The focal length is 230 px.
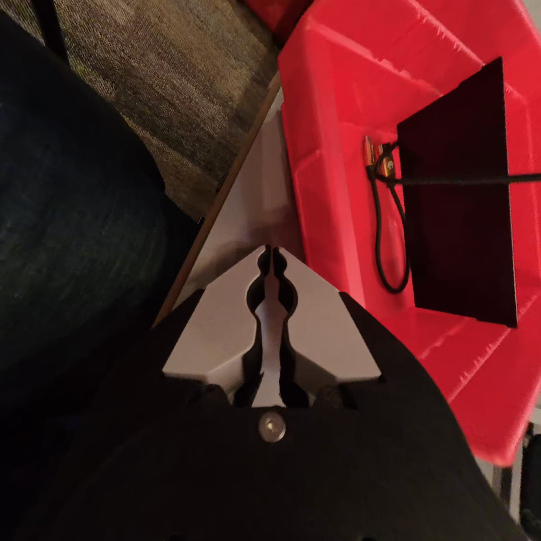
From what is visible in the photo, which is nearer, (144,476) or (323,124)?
(144,476)

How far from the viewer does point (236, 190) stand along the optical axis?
0.144 m

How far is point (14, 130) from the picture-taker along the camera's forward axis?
0.108 m

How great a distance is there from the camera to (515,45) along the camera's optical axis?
6.03 inches

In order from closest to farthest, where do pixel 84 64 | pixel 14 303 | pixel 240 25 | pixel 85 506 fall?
1. pixel 85 506
2. pixel 14 303
3. pixel 84 64
4. pixel 240 25

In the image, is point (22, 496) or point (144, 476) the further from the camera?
point (22, 496)

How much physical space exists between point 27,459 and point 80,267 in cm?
11.8

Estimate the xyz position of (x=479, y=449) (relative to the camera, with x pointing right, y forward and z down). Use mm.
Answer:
(87, 94, 75)

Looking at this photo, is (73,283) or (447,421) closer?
(447,421)

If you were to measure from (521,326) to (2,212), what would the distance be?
0.339 m

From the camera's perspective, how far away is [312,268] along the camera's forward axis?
0.139m

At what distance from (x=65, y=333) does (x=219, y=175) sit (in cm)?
84.5

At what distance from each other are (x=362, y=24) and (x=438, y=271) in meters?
0.198

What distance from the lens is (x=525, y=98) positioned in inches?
8.89

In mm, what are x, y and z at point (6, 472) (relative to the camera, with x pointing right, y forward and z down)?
(-150, 129, 114)

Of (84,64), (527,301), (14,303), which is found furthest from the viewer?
(84,64)

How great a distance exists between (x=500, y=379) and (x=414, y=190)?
0.559 ft

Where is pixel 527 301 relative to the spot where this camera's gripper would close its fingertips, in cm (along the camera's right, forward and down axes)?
(25.3, 7.2, 4.5)

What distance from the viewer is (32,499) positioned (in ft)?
0.419

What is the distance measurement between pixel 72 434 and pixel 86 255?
114 mm

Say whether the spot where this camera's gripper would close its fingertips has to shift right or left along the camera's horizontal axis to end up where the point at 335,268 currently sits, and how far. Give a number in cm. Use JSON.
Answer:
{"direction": "right", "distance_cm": 3.5}

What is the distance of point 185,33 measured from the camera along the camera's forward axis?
2.662 feet

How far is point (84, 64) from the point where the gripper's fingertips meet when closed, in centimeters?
93.9

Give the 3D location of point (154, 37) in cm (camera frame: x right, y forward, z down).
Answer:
(-38.7, 75.6, -77.5)

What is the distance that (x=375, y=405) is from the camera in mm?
57

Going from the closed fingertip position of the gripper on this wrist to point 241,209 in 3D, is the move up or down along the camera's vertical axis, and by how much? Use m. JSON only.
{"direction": "up", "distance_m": 0.024}

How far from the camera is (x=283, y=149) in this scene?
165 mm
